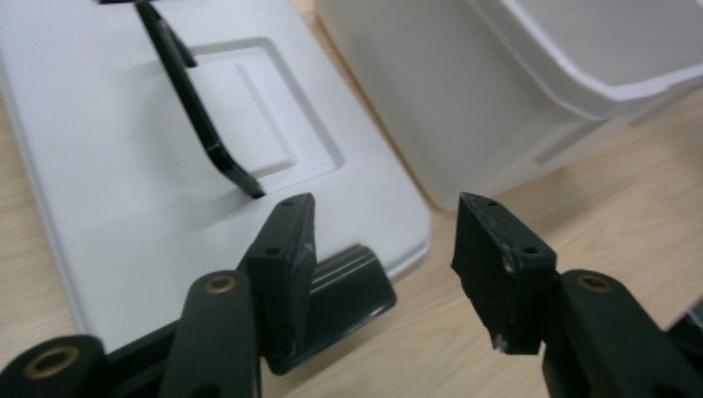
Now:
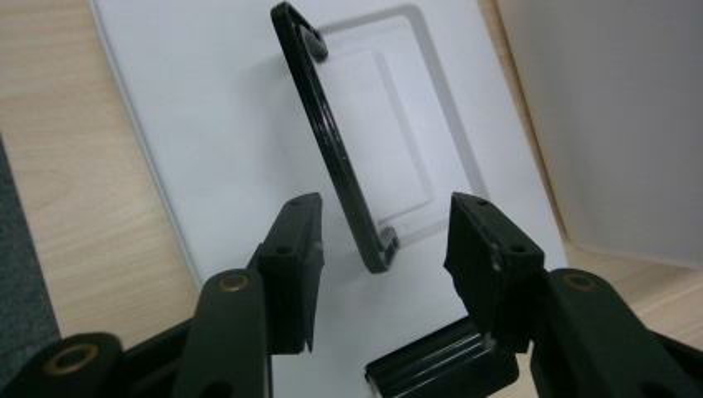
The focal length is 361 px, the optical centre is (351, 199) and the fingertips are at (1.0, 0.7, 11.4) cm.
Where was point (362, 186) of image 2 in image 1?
[237, 160]
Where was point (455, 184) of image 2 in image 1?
[315, 153]
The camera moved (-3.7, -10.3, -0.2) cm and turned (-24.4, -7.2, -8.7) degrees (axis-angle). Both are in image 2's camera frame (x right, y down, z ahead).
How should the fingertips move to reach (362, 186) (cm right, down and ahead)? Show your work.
In image 1: (237, 160)
Lens distortion: small
With the camera's turn undone = (237, 160) rotated by (24.4, 7.2, 8.7) degrees = (292, -26)
Parallax in y = -26 − 186 = -212 px
Pixels from centre = -26 − 199 = -225 px
Depth = (focal length × move down − pixels from centre × move ahead) ÷ parallax = (361 × (-10.3) − (-225) × (-0.2)) ÷ (-212) = (-3718.3 − 45) ÷ (-212) = -3763.3 ÷ (-212) = 17.8 cm
Right of the camera = (x − centre x) × depth ÷ focal length = (362 − 351) × 17.8 ÷ 361 = 0.5 cm
Down from the camera = (y − centre y) × depth ÷ focal length = (186 − 199) × 17.8 ÷ 361 = -0.6 cm
From the fingertips = (right, down, depth) − fingertips = (0.5, -0.6, 17.8) − (1.0, 0.7, 11.4) = (-0.5, -1.3, 6.4) cm
Between the fingers? no
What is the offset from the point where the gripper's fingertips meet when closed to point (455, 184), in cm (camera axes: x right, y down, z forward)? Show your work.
In image 1: (315, 153)
Lens distortion: small
With the camera's turn undone = (315, 153) rotated by (24.4, 7.2, 8.7) degrees = (381, -25)
Parallax in y = -25 − 184 = -209 px
Pixels from centre = -25 − 199 = -224 px
Depth = (focal length × move down − pixels from centre × move ahead) ÷ parallax = (361 × (-10.3) − (-224) × (-0.2)) ÷ (-209) = (-3718.3 − 44.8) ÷ (-209) = -3763.1 ÷ (-209) = 18.0 cm
Right of the camera = (x − centre x) × depth ÷ focal length = (455 − 351) × 18.0 ÷ 361 = 5.2 cm
Down from the camera = (y − centre y) × depth ÷ focal length = (184 − 199) × 18.0 ÷ 361 = -0.7 cm
From the fingertips = (right, down, depth) − fingertips = (5.2, -0.7, 18.0) − (1.0, 0.7, 11.4) = (4.2, -1.4, 6.6) cm
Between the fingers? no
